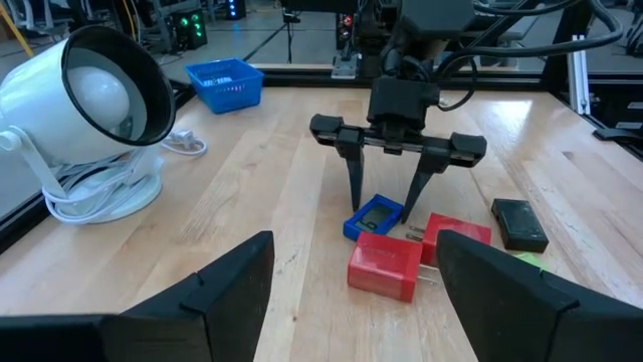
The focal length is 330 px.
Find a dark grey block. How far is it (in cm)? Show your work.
Location: (519, 223)
Opposite edges: (509, 199), (529, 252)
Apparent span = √((529 - 509)² + (252 - 199)²) = 57 px
Physical span ≈ 5.8 cm
Depth = focal length · physical span / apparent span = 330 · 5.8 / 57 = 33.6 cm
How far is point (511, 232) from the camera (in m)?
0.299
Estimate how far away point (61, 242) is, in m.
0.323
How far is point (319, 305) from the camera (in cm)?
26.0
